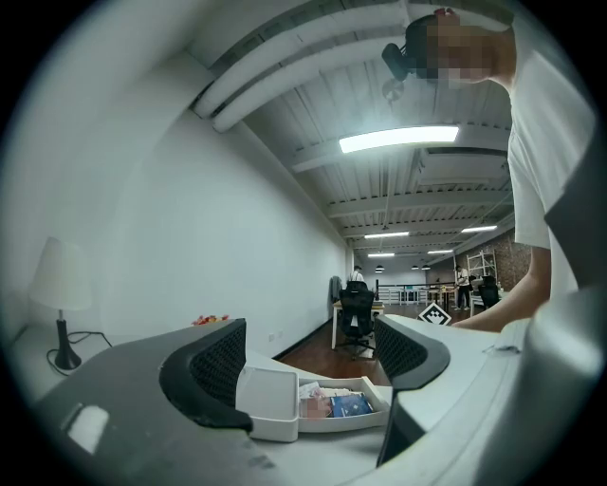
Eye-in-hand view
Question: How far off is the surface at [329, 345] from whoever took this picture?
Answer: 208 cm

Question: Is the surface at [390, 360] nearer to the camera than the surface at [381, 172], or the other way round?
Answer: The surface at [390, 360]

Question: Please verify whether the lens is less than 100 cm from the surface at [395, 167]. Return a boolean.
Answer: False

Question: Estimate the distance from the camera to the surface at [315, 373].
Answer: 132 cm

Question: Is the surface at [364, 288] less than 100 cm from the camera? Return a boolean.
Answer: False

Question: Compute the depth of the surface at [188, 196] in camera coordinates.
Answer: 85 cm

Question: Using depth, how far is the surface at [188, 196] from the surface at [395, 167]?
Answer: 268 cm

